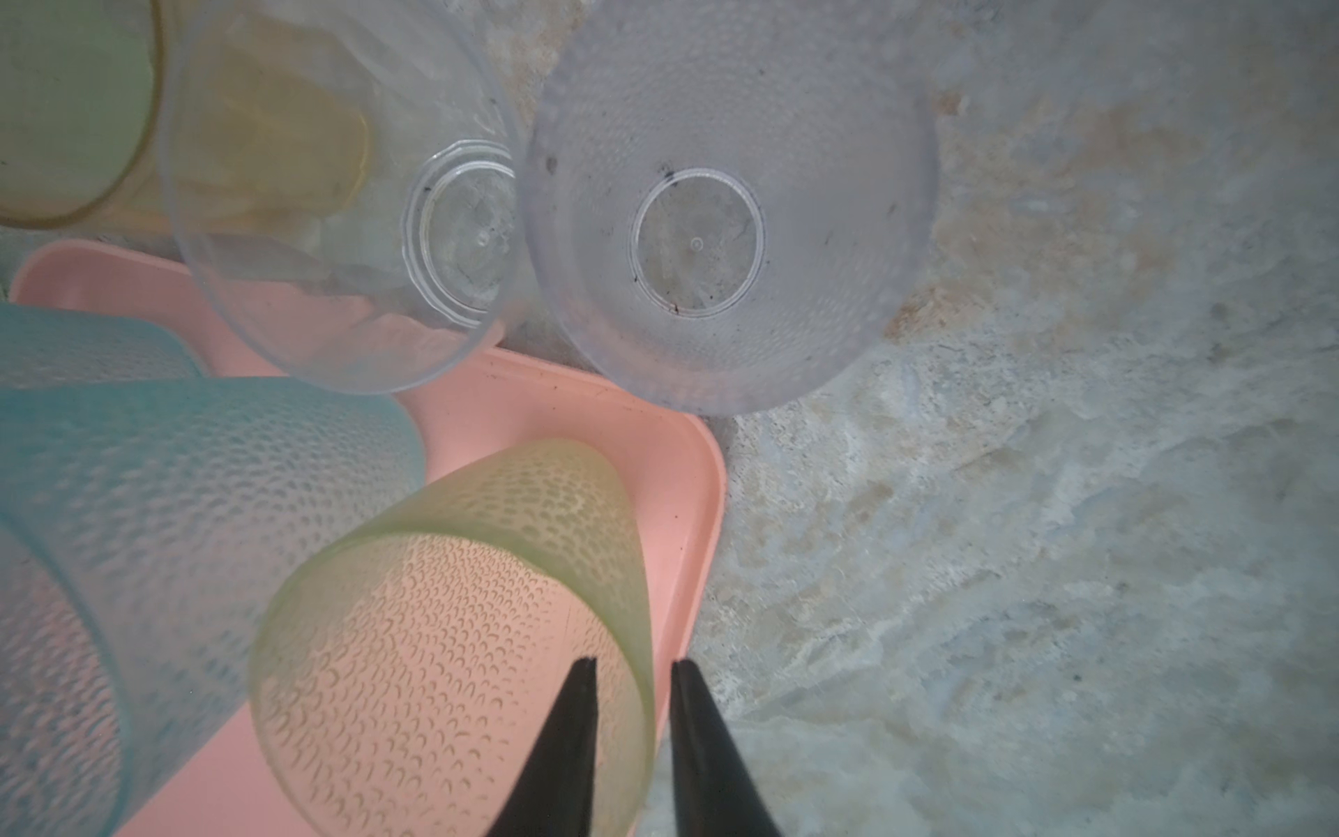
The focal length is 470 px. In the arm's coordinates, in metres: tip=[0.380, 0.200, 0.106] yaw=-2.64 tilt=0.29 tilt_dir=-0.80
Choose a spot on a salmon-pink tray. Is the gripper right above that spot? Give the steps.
Salmon-pink tray: pixel (509, 399)
Going straight down, the gripper lands at: (629, 686)
Gap right in the picture ≈ -0.052 m
Gap up in the picture ≈ 0.041 m
Picture right, in the arm's axes = (cos(yaw), sin(yaw)) = (cos(-2.64), sin(-2.64)) = (-0.877, -0.481)
Picture up, in the arm's axes = (-sin(yaw), cos(yaw)) = (0.481, -0.877)
Move = gap right * picture right + gap up * picture up = -0.052 * (-0.877, -0.481) + 0.041 * (0.481, -0.877) = (0.065, -0.011) m
New position = tip + move = (0.380, 0.200) + (0.065, -0.011) = (0.445, 0.189) m
Length of the move = sqrt(0.065^2 + (-0.011)^2) = 0.066 m
Lined up (within 0.02 m)? 0.066 >= 0.02, so no
